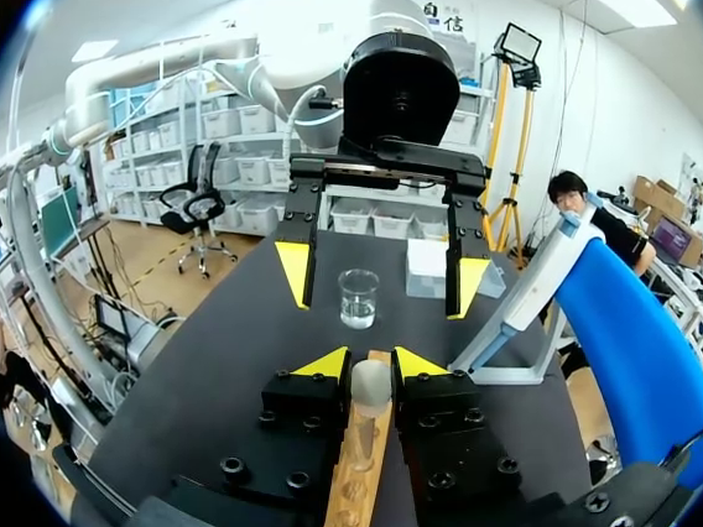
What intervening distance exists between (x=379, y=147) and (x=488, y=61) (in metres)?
2.256

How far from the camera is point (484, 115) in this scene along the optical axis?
151.7 cm

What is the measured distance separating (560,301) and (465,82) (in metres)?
1.764

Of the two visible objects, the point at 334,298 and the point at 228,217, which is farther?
the point at 228,217

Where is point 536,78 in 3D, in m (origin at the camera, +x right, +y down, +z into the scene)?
(1.184, -1.216, 1.054)

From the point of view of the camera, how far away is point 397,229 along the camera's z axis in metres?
1.968

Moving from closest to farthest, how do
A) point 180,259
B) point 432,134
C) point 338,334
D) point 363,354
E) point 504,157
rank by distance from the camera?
point 432,134
point 363,354
point 338,334
point 504,157
point 180,259

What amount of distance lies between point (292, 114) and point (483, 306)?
1.554ft

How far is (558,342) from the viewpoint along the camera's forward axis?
49.82 inches

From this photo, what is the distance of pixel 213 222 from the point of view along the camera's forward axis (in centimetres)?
228.7

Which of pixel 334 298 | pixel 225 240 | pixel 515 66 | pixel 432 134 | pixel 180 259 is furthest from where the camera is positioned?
pixel 225 240

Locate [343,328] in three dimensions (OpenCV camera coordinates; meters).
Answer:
(-0.015, 0.110, 0.436)

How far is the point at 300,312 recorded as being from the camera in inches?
18.38

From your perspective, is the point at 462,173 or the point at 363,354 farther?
the point at 363,354

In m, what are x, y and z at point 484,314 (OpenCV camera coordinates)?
(0.256, 0.102, 0.453)

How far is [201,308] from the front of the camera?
0.456 metres

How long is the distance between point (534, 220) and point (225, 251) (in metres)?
2.806

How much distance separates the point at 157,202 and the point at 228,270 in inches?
60.19

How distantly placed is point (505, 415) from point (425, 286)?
0.942 feet

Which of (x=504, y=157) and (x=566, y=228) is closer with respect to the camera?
(x=566, y=228)

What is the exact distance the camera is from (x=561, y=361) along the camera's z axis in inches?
44.16

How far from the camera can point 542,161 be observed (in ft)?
5.739

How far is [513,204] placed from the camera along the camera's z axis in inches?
64.21
